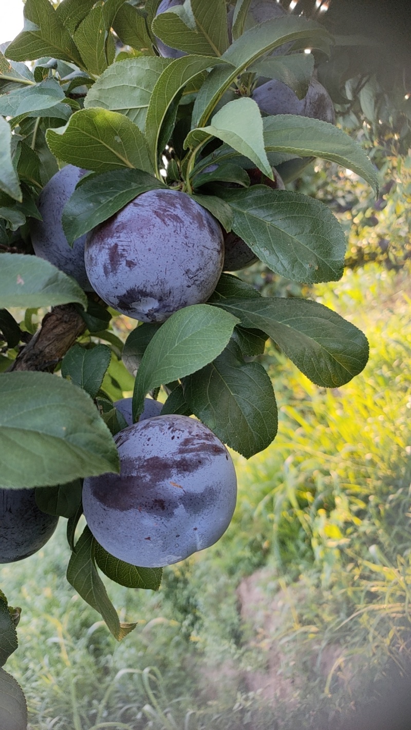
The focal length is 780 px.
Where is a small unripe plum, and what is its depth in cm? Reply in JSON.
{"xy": [163, 493], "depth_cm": 26.9}
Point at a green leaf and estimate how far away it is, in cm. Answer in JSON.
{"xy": [307, 337], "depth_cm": 30.1}
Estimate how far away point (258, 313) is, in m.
0.306
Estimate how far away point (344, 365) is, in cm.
30.3
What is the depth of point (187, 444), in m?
0.277
